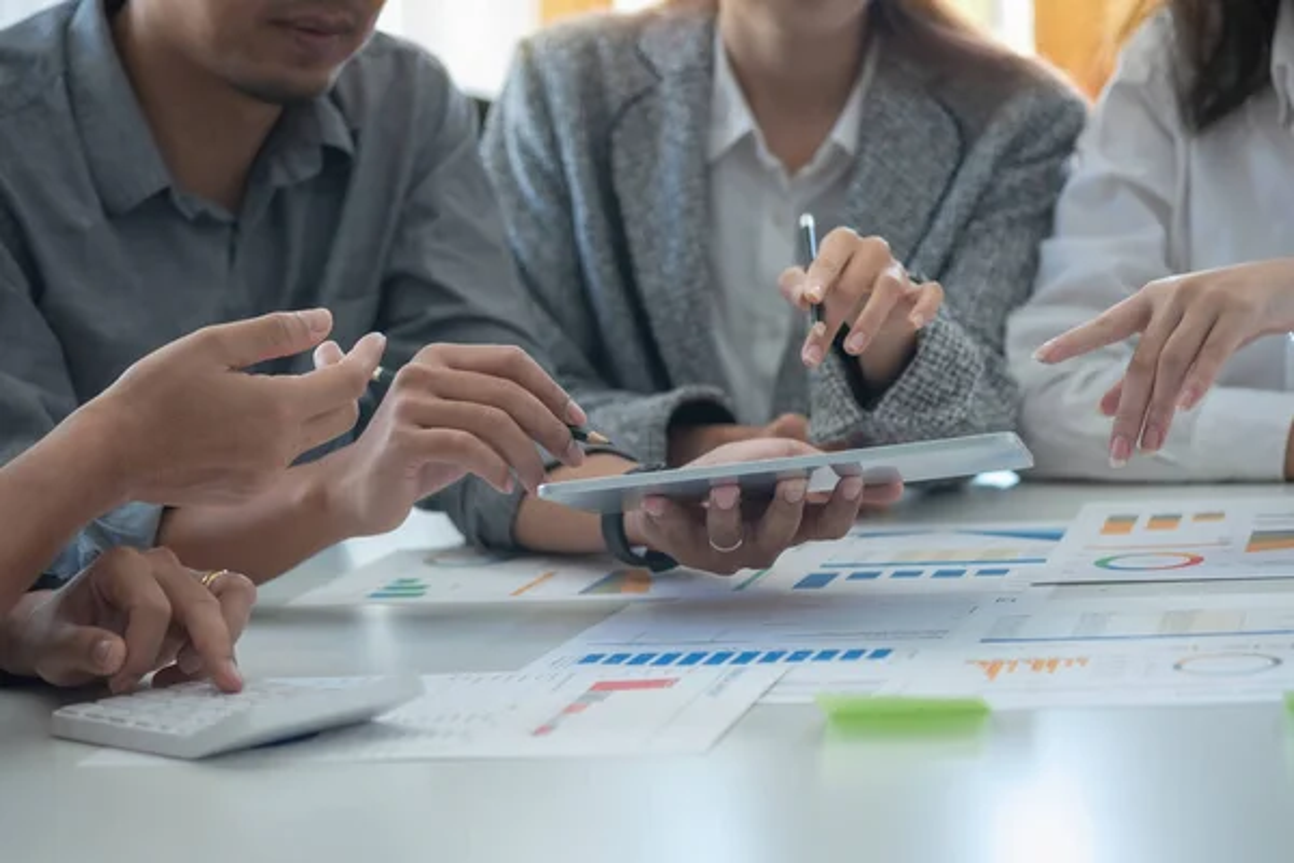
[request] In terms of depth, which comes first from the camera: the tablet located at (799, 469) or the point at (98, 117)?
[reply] The tablet located at (799, 469)
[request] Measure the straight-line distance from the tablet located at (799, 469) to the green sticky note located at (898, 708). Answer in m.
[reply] 0.23 m
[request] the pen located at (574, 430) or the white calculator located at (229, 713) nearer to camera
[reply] The white calculator
